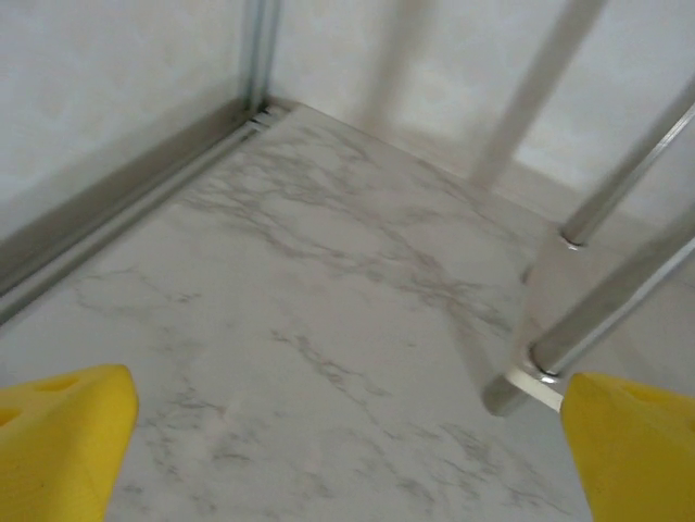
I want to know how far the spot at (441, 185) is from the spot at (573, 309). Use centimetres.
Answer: It comes to 29.4 centimetres.
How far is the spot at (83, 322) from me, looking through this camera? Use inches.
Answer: 11.3 inches.
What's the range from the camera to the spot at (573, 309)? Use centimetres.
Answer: The spot at (573, 309) sits about 25.1 centimetres away.
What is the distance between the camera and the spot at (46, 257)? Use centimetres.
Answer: Roughly 33.1 centimetres from the viewpoint.
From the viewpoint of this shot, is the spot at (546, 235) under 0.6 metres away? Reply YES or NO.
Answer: YES.
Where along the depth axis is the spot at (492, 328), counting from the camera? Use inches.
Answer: I'd say 15.0 inches.
